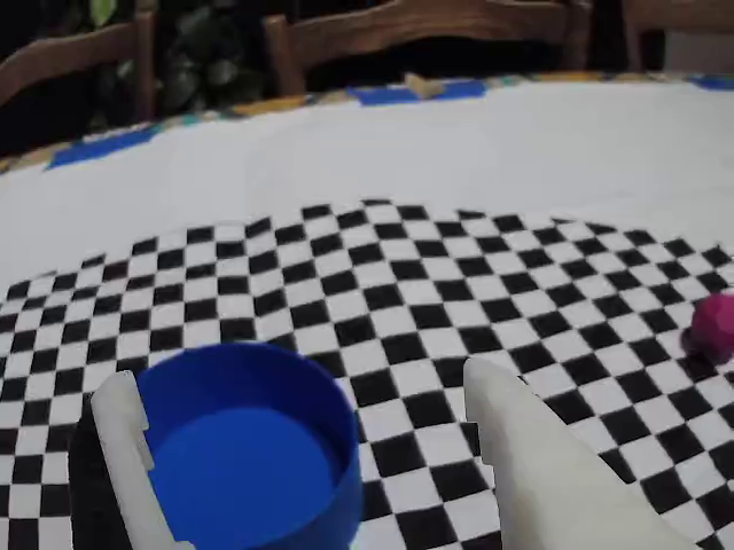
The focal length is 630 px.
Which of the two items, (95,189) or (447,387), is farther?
(95,189)

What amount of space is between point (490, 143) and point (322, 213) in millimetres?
174

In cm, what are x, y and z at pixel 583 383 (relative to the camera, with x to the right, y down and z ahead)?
(8.1, 5.4, 28.7)

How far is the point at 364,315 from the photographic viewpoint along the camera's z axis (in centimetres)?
32.7

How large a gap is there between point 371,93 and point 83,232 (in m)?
0.325

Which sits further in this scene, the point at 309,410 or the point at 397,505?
the point at 309,410

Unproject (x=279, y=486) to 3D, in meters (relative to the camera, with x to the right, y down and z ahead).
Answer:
(-0.055, 0.089, 0.240)

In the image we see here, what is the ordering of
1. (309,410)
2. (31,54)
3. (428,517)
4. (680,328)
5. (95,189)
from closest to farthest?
1. (428,517)
2. (309,410)
3. (680,328)
4. (95,189)
5. (31,54)

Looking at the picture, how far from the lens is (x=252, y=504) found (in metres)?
0.231

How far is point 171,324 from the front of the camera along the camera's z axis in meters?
0.324

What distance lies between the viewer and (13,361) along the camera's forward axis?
295mm

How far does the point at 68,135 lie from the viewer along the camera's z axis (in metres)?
0.960

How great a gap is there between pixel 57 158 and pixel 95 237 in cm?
19.9

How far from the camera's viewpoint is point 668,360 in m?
0.298

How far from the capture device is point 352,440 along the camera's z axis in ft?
0.710

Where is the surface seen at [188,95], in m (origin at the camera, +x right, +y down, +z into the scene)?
(-0.370, -0.289, 0.946)

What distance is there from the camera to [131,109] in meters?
0.927

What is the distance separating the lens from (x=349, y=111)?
57.1 cm

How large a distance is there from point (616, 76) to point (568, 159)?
0.888 ft

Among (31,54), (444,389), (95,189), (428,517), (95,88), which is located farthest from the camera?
(95,88)

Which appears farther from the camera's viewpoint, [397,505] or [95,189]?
[95,189]

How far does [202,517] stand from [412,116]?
0.422 metres

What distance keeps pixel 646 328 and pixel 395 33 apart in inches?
18.82
